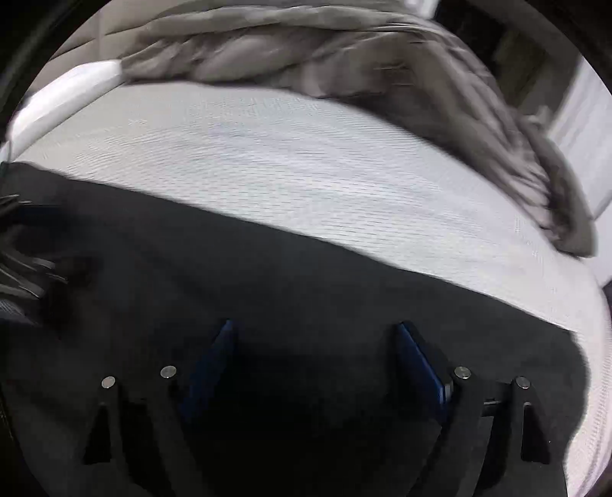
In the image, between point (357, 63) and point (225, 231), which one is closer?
point (225, 231)

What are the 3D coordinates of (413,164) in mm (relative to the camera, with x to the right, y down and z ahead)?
(159, -149, 325)

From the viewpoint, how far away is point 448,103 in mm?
313

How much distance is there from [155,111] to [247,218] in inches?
12.62

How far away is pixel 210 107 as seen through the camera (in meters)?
0.299

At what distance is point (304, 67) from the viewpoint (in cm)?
34.7

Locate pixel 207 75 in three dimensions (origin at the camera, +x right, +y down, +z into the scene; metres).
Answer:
(-0.226, -0.389, 0.342)

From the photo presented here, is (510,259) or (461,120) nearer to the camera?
(510,259)

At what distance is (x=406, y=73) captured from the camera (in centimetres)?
33.1

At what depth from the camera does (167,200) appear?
17.7 centimetres

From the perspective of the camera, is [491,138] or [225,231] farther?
[491,138]

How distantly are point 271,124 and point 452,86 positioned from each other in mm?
329

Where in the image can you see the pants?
(267, 275)

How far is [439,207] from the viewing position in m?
0.266

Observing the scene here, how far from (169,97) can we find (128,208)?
0.326m

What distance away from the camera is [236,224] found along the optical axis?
0.600ft

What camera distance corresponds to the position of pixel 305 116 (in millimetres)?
335

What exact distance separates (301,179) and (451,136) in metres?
0.398
